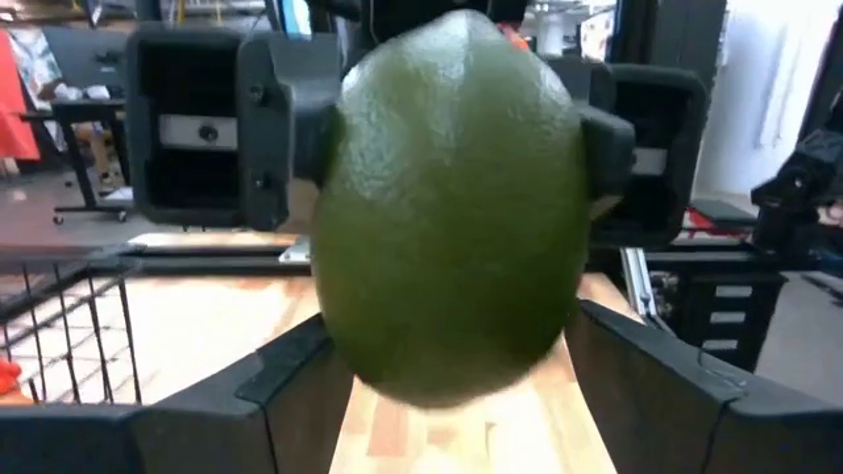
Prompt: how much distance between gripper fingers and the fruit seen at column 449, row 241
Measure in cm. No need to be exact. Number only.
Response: 5

